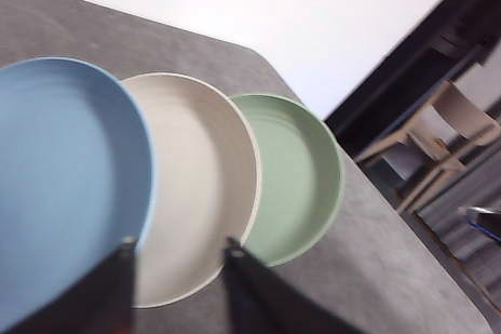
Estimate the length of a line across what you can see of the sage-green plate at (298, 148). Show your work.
Real size ~ 17.2 cm
Opposite edges: (283, 98), (298, 255)
Size in the image = sqrt((298 - 283)**2 + (255 - 98)**2) = 158 px
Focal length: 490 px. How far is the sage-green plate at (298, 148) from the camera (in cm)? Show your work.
Distance = focal length * real size / size in the image = 490 * 17.2 / 158 = 53.3 cm
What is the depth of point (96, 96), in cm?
35.0
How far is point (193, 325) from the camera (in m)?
0.468
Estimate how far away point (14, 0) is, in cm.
70.9
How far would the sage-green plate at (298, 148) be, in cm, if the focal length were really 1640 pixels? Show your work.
Distance = focal length * real size / size in the image = 1640 * 17.2 / 158 = 178.5 cm
